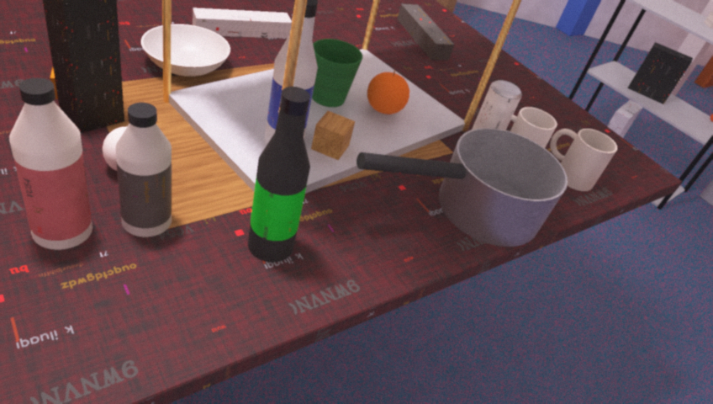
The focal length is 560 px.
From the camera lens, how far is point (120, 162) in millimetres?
634

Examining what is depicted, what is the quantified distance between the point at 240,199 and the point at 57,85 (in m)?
0.317

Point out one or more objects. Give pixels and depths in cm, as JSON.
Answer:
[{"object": "cup", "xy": [333, 73], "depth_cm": 92.8}, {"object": "box", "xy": [243, 23], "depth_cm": 111.7}, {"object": "cube", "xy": [332, 135], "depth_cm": 85.2}, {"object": "bottle", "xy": [144, 173], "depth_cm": 63.7}]

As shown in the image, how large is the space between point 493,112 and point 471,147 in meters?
0.078

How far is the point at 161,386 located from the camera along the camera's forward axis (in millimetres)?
566

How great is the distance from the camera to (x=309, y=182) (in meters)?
0.823

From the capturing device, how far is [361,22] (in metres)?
1.314

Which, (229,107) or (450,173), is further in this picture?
(229,107)

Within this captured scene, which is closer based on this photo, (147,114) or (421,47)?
(147,114)

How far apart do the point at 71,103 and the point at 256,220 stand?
34.4 centimetres

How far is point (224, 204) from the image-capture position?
0.775 metres

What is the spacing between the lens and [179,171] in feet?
2.640

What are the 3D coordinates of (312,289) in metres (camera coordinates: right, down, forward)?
(-0.055, 0.109, 0.698)

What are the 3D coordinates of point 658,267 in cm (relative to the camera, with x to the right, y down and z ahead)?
(109.3, 23.6, 203.8)

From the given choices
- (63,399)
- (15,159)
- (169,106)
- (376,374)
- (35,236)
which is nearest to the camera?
(63,399)

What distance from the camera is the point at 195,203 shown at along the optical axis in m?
0.764

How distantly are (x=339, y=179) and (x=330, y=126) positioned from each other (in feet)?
0.268

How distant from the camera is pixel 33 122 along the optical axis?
56.0 cm
